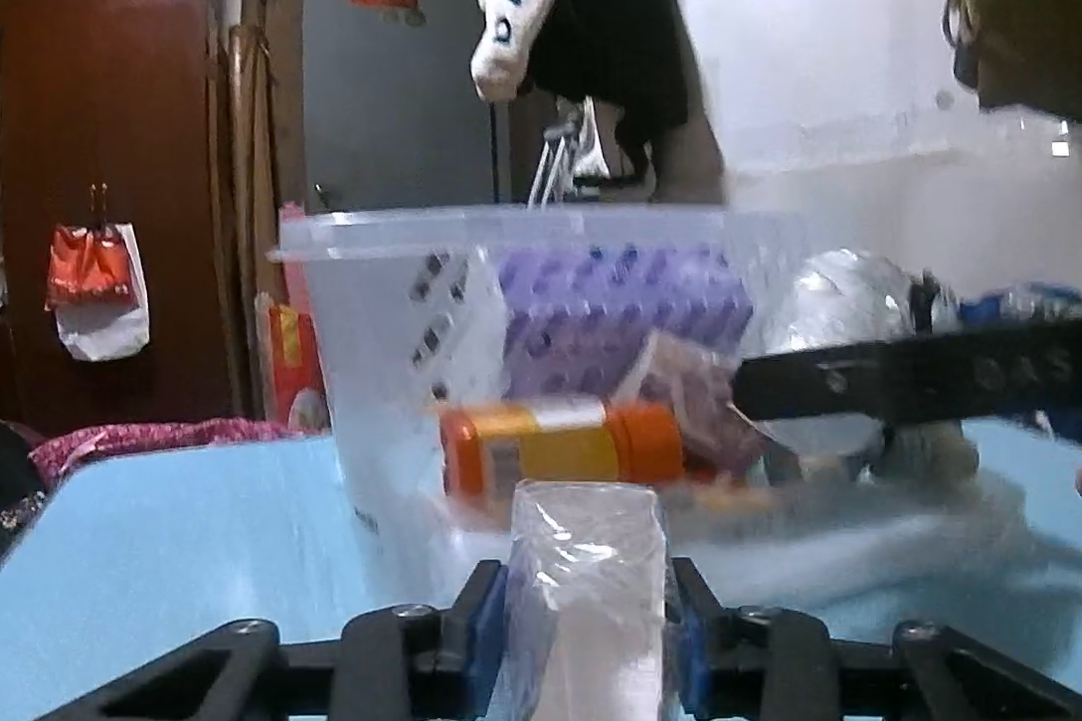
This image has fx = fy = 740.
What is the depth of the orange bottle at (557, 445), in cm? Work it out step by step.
Actual span ≈ 7.9 cm
Edges: (444, 458), (680, 432)
Apparent span = √((680 − 444)² + (458 − 432)²) = 237 px
Distance = focal length × actual span / apparent span = 740 × 7.9 / 237 = 24.7 cm
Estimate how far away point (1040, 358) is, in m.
0.14
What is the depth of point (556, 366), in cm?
30.9
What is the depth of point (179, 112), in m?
2.01
